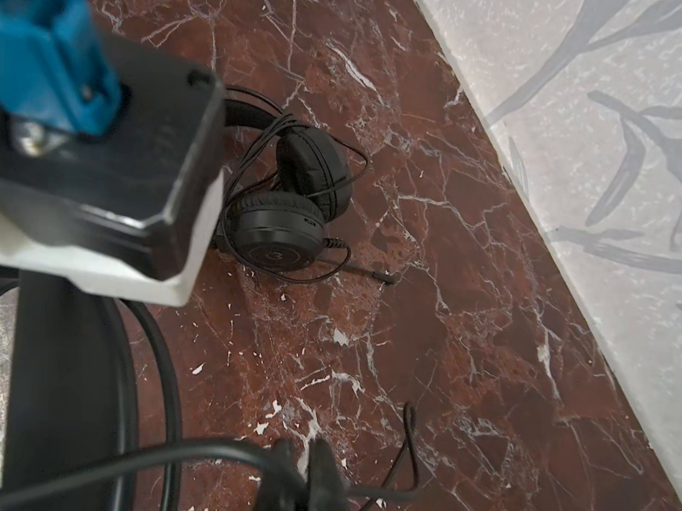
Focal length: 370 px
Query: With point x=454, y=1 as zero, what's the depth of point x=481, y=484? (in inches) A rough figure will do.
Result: -8 inches.
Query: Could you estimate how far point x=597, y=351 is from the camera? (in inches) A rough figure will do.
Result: 23 inches.
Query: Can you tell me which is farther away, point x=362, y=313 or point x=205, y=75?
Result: Point x=362, y=313.
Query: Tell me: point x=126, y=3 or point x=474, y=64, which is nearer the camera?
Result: Point x=126, y=3.
